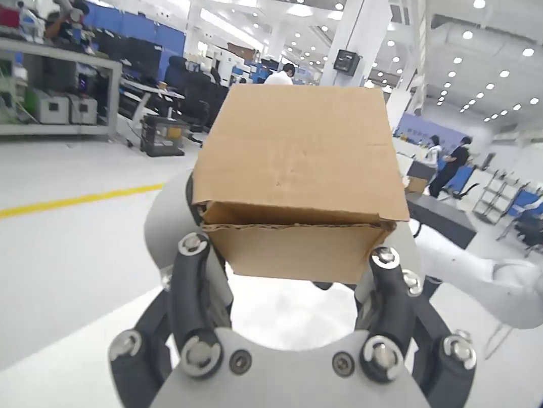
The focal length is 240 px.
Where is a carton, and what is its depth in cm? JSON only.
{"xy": [299, 165], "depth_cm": 9.2}
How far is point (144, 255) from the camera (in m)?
1.47
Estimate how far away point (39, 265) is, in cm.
115.2
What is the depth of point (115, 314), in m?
0.46
